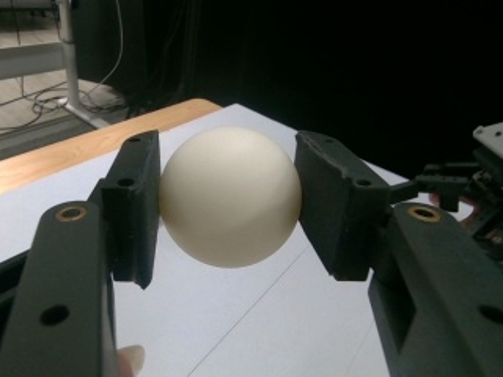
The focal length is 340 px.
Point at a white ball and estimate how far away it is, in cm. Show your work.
Pixel: (230, 184)
Endpoints: (161, 197), (299, 197)
Span in the image = 299 − 161 = 138 px
True span ≈ 4.3 cm
Depth = focal length × true span / span in the image = 340 × 4.3 / 138 = 10.6 cm
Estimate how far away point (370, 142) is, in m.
1.131
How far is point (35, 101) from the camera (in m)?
2.170
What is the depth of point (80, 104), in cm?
209.0
